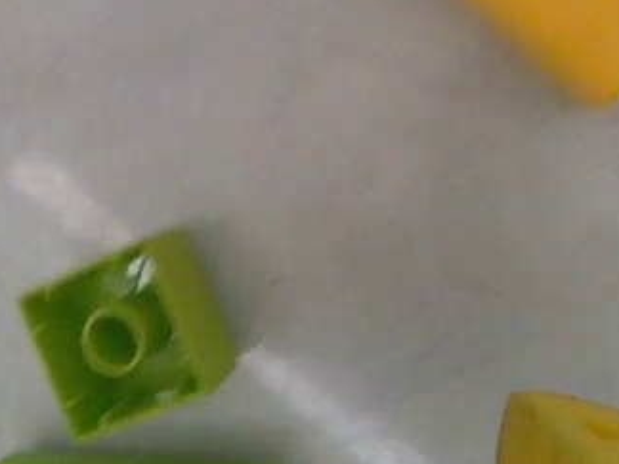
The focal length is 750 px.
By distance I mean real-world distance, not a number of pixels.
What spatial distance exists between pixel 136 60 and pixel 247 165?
3.4 centimetres

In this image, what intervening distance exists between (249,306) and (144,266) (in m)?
0.024

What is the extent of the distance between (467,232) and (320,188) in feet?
0.098

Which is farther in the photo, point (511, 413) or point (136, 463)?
point (136, 463)

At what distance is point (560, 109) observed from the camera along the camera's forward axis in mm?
143

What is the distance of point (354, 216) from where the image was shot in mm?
154

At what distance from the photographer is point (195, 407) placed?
0.166 m

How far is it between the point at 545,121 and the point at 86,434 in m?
0.107

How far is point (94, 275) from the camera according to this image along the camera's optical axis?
6.02 inches

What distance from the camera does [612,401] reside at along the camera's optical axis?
14.9 centimetres

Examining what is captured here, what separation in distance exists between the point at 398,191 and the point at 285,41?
0.038 metres

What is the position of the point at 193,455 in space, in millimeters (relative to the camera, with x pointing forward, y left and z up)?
(168, 26, -49)

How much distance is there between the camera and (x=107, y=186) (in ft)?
0.537

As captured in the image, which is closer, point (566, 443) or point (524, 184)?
point (566, 443)

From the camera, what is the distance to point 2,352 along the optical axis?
0.574ft

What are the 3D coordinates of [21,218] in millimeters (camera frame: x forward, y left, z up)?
(169, 67, 3)

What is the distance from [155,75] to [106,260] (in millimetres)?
42

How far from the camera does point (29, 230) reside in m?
0.169

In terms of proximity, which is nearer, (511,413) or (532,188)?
(511,413)

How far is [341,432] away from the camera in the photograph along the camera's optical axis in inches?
6.33

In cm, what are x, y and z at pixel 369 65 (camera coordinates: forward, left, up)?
(14.9, -1.2, 3.3)
